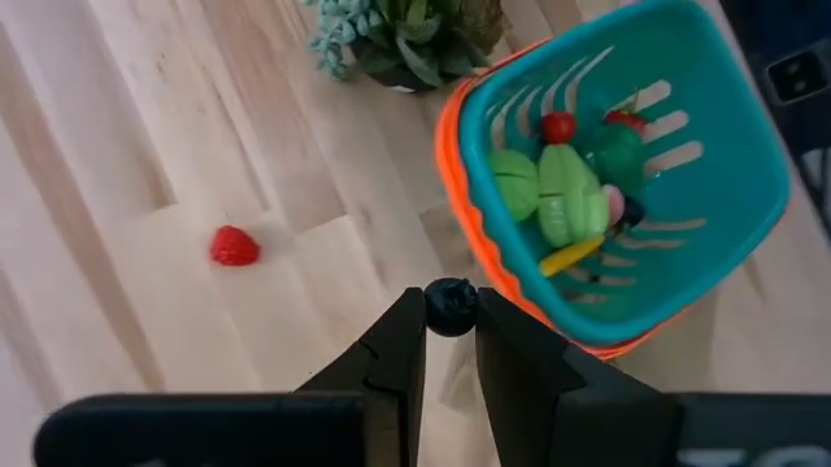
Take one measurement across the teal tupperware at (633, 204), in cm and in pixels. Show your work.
Real size ≈ 16.1 cm
Edges: (541, 43), (689, 302)
Size in pixels = √((689 − 541)² + (302 − 43)²) = 298 px
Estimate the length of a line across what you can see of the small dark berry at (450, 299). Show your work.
Real size ≈ 1.4 cm
Edges: (450, 278), (450, 336)
Size in pixels = 336 − 278 = 58 px
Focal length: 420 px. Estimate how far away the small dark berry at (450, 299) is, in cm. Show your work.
Depth = focal length × real size ÷ size in pixels = 420 × 1.4 ÷ 58 = 10.1 cm
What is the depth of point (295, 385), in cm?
25.3
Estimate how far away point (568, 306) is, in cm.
21.7
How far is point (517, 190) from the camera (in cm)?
27.3
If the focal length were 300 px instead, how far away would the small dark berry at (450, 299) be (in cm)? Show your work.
Depth = focal length × real size ÷ size in pixels = 300 × 1.4 ÷ 58 = 7.2 cm
